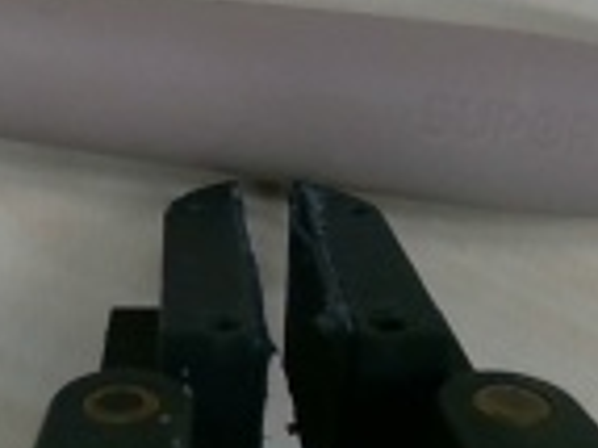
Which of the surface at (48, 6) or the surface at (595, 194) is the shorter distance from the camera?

The surface at (48, 6).

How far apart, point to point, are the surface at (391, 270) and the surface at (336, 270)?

0.5 centimetres.

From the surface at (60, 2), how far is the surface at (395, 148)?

4.0 centimetres.

